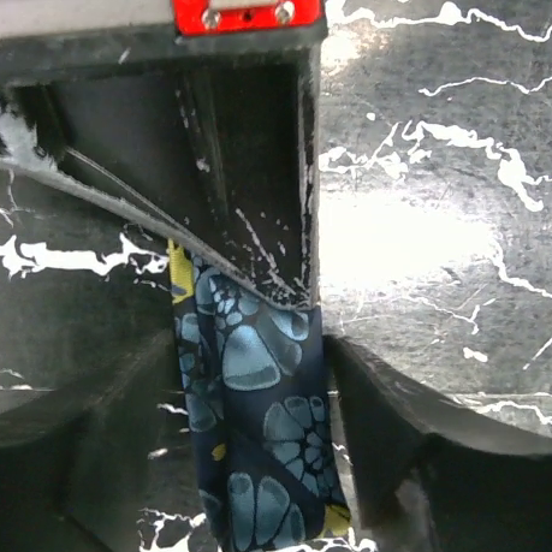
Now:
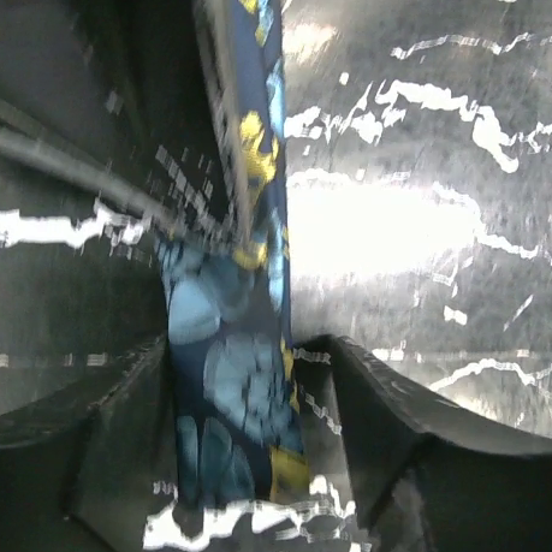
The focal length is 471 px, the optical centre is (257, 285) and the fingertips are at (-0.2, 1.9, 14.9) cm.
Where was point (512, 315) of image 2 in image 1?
[533, 356]
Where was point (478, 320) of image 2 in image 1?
[498, 359]
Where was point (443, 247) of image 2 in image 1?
[465, 284]
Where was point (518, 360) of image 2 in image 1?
[537, 400]
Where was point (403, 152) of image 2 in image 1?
[428, 189]
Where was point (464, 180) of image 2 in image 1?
[489, 219]
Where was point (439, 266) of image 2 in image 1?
[461, 303]
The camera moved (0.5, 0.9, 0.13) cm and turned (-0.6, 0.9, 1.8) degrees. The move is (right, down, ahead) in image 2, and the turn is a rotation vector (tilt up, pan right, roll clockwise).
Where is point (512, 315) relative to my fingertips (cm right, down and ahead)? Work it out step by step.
In image 1: (533, 356)
Lens distortion: small
Without the rotation = (533, 356) rotated by (0.6, -0.9, -1.8) degrees = (525, 342)
Disparity in y = 342 − 315 = 27 px
Pixels from centre = 342 − 285 = 57 px
Depth = (focal length × move down − pixels from centre × move ahead) / disparity = (471 × 0.9 − 57 × 0.13) / 27 = (423.9 − 7.41) / 27 = 416.49 / 27 = 15.4 cm
Right of the camera = (x − centre x) × depth / focal length = (512 − 257) × 15.4 / 471 = 8.3 cm
Down from the camera = (y − centre y) × depth / focal length = (315 − 285) × 15.4 / 471 = 1.0 cm
From the fingertips = (right, down, depth) − fingertips = (8.3, 1.0, 15.4) − (-0.2, 1.9, 14.9) = (8.5, -0.9, 0.5) cm
Would closing now pinch that exact spot? no
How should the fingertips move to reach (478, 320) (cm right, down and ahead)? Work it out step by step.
In image 1: (498, 359)
Lens distortion: small
Without the rotation = (498, 359) rotated by (0.6, -0.9, -1.8) degrees = (490, 346)
Disparity in y = 346 − 320 = 26 px
Pixels from centre = 346 − 285 = 61 px
Depth = (focal length × move down − pixels from centre × move ahead) / disparity = (471 × 0.9 − 61 × 0.13) / 26 = (423.9 − 7.93) / 26 = 415.97 / 26 = 16.0 cm
Right of the camera = (x − centre x) × depth / focal length = (478 − 257) × 16.0 / 471 = 7.5 cm
Down from the camera = (y − centre y) × depth / focal length = (320 − 285) × 16.0 / 471 = 1.2 cm
From the fingertips = (right, down, depth) − fingertips = (7.5, 1.2, 16.0) − (-0.2, 1.9, 14.9) = (7.7, -0.7, 1.1) cm
Would closing now pinch that exact spot? no
